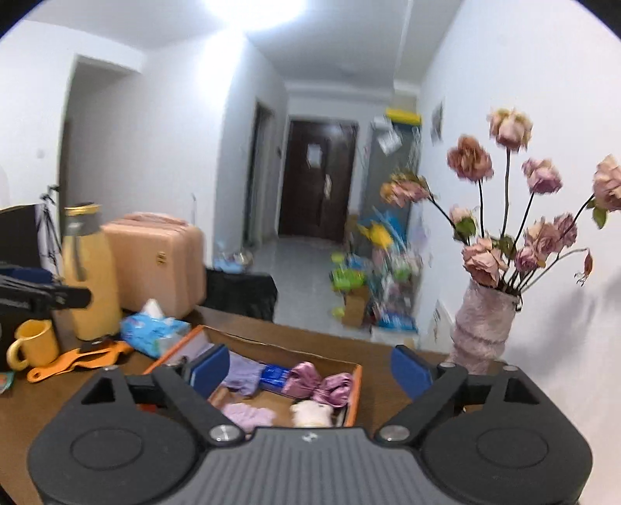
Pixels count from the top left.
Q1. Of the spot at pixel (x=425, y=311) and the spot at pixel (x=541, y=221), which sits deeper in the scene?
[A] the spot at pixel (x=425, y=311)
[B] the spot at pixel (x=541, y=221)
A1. A

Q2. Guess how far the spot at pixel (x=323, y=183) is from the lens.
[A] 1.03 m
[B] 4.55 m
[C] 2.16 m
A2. B

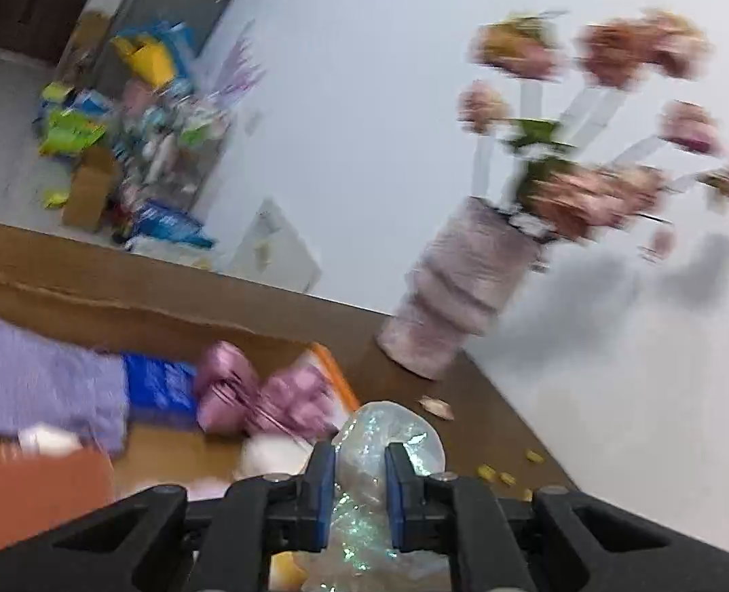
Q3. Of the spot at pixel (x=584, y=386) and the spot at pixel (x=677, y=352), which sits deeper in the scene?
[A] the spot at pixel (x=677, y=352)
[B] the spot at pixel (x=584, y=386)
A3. B

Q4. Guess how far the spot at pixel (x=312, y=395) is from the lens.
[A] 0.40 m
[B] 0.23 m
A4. A

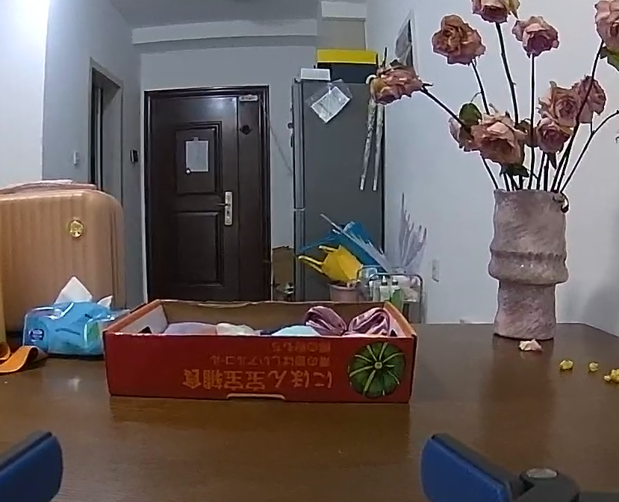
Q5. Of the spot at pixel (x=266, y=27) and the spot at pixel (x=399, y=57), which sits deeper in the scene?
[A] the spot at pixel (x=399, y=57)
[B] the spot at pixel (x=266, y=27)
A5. B

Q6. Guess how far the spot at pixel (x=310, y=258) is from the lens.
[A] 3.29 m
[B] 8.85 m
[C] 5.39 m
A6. A

